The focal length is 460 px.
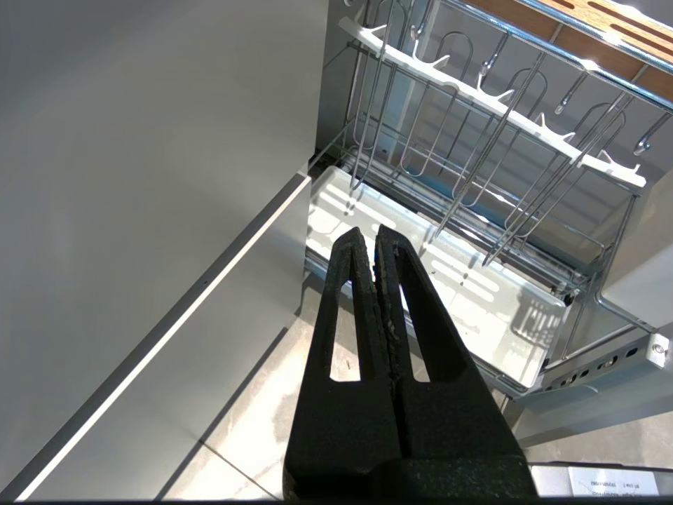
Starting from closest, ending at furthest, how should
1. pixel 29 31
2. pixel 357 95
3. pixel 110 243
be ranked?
pixel 29 31 < pixel 110 243 < pixel 357 95

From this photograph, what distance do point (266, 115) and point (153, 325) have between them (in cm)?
16.6

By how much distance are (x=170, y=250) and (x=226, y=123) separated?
0.087 meters

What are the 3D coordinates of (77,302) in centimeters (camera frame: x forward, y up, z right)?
(23.2, -2.6, -13.2)

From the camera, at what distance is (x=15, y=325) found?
0.201 meters

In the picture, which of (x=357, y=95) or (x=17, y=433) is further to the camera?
(x=357, y=95)

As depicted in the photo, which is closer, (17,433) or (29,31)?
(29,31)

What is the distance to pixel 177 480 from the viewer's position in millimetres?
679

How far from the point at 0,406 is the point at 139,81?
0.171 m

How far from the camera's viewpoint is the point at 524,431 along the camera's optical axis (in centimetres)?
65.9

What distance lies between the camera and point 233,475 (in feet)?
2.266

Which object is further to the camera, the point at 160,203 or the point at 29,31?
the point at 160,203

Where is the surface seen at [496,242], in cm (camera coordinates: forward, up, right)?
(69.1, 1.5, 24.2)

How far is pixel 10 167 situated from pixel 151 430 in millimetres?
336

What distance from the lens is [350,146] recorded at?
0.737 metres

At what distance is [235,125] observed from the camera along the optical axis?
0.282 metres

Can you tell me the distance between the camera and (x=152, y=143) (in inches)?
8.69

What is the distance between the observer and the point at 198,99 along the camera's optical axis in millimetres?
235

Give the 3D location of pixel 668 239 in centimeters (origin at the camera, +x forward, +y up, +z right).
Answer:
(34.5, 1.0, 25.2)

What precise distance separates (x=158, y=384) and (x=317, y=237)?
0.339m

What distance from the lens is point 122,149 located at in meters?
0.204

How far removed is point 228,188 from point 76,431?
0.630 feet

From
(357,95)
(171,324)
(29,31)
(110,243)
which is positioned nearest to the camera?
(29,31)
